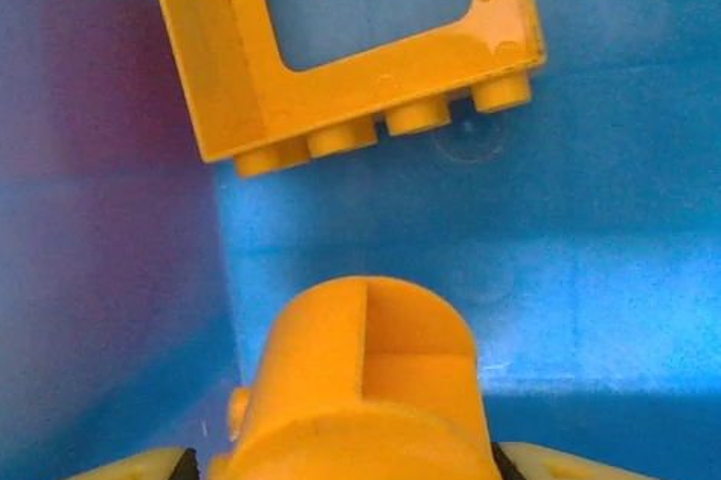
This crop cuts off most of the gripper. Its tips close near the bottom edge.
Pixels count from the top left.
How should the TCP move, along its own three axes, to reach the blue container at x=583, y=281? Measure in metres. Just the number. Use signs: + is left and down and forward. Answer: (-0.054, -0.009, 0.046)
